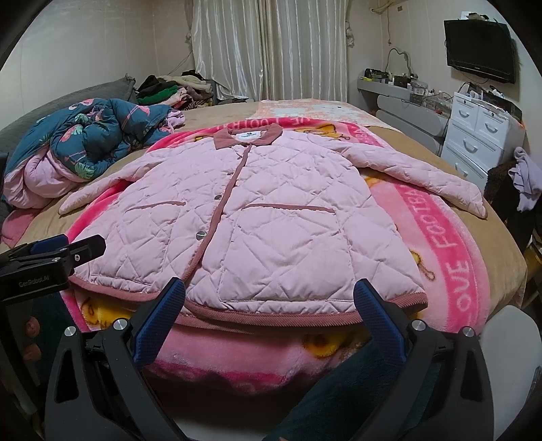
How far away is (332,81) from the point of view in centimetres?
231.6

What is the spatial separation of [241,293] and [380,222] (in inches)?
8.62

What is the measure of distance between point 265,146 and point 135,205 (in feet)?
1.259

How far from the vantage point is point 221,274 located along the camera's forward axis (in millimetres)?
227

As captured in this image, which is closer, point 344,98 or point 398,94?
point 398,94

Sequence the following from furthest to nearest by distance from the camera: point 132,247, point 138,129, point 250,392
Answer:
point 138,129
point 132,247
point 250,392

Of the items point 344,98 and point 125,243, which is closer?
point 125,243

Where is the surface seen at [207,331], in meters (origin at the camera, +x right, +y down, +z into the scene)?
(-0.074, 0.129, 0.216)

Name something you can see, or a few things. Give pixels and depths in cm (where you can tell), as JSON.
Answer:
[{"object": "pink quilted jacket", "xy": [271, 217], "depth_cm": 29.4}, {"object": "TV", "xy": [481, 51]}]

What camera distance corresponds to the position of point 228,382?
197 millimetres

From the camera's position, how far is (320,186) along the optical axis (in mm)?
369

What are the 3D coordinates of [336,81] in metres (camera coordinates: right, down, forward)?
(0.933, -1.967, 2.298)

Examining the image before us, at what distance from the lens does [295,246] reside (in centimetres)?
24.3

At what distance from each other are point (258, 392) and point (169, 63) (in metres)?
3.478

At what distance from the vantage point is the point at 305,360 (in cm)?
19.1

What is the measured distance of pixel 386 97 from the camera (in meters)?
1.706

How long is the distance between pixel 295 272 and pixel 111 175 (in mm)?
637

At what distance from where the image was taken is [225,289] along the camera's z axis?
0.700 ft
